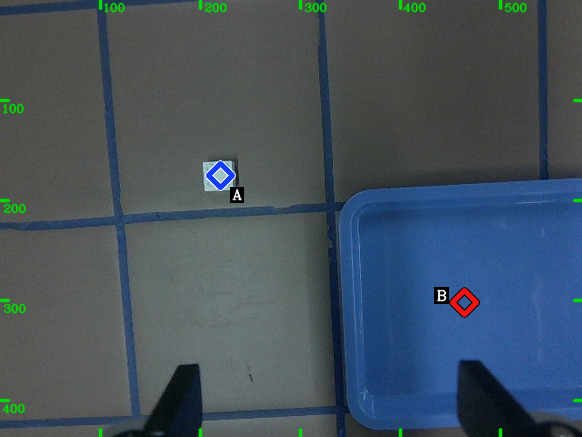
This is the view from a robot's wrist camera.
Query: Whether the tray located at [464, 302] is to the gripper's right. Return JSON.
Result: {"value": true}
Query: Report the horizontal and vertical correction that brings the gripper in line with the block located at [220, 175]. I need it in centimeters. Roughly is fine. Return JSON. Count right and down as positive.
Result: {"right_cm": -10, "down_cm": -7}
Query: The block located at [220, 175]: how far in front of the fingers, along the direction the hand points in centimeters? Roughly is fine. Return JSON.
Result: {"value_cm": 32}
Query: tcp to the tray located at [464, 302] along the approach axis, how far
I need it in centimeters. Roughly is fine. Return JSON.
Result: {"value_cm": 32}
